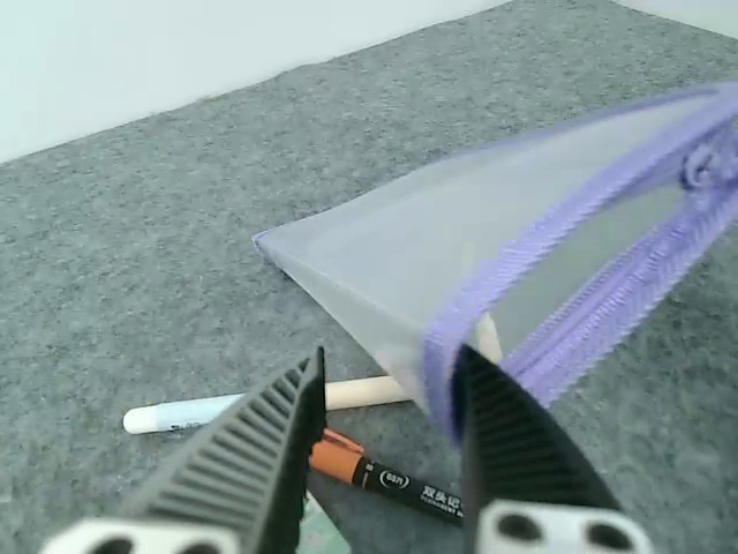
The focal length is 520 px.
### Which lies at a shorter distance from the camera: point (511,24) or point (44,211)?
Point (44,211).

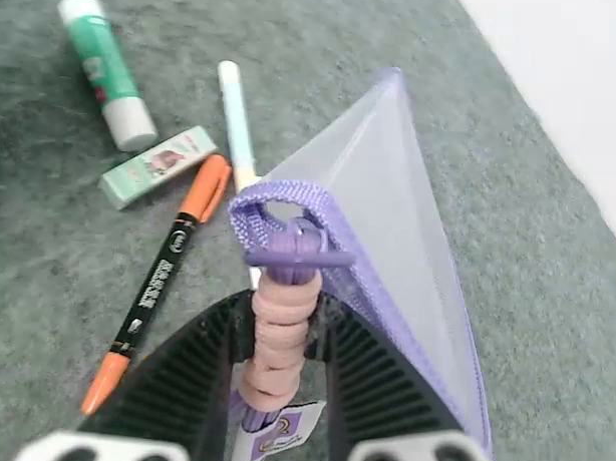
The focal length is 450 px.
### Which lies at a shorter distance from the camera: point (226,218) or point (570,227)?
Point (226,218).

